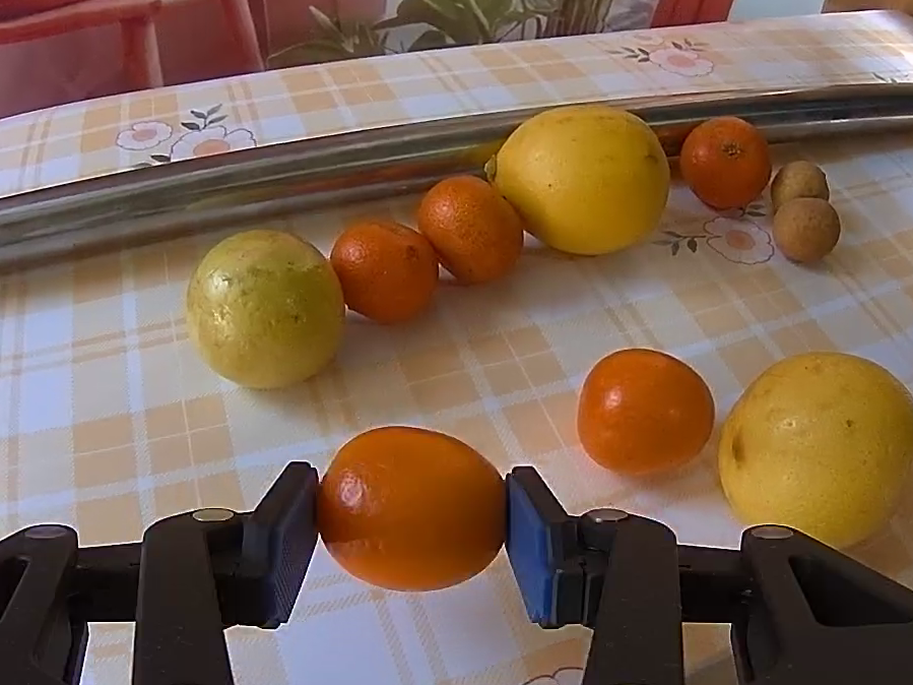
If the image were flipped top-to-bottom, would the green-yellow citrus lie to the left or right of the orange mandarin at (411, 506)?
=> Left
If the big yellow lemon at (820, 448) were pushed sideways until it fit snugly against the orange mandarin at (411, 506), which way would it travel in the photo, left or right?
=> Left
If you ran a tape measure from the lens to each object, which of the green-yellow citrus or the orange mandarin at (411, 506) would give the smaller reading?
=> The orange mandarin
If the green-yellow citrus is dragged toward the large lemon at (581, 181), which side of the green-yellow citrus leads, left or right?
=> Right
